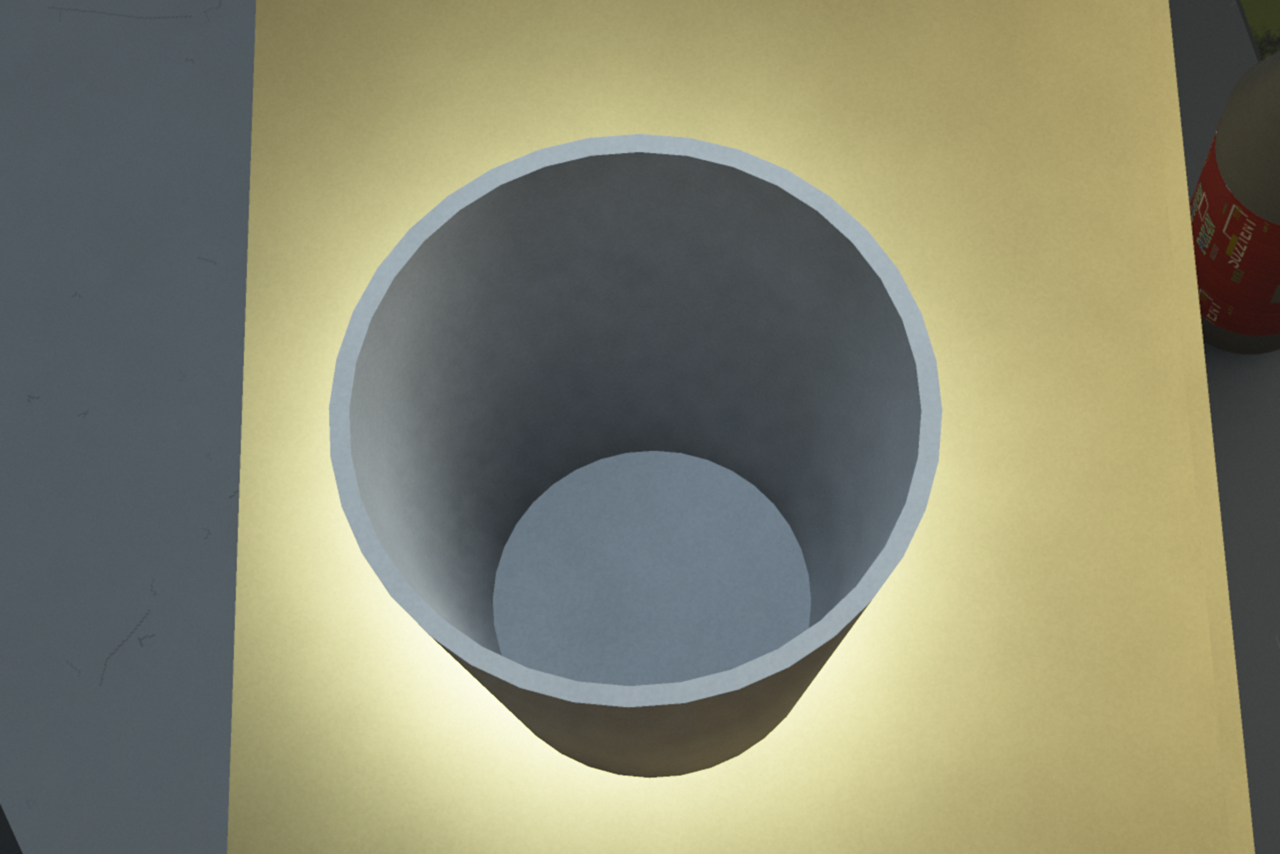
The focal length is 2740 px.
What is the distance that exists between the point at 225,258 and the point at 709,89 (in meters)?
0.36

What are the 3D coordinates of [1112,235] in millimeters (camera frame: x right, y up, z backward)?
(88, 36, -508)

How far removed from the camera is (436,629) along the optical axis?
384 millimetres

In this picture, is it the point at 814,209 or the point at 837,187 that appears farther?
the point at 837,187

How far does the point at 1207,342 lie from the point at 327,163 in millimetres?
396

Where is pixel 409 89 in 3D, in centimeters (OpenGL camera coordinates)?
(-4.4, 6.4, -52.3)

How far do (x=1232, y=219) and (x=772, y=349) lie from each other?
1.163 feet

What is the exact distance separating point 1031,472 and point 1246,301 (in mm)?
331

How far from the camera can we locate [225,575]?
2.689ft

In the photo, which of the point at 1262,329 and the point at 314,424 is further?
the point at 1262,329

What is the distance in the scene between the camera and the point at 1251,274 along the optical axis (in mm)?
785

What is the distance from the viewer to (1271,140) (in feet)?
2.39

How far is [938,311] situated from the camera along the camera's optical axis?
1.651 ft

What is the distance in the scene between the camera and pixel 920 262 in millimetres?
507

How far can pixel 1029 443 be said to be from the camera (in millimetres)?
493

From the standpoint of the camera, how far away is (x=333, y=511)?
1.617ft

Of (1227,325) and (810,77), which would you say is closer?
(810,77)
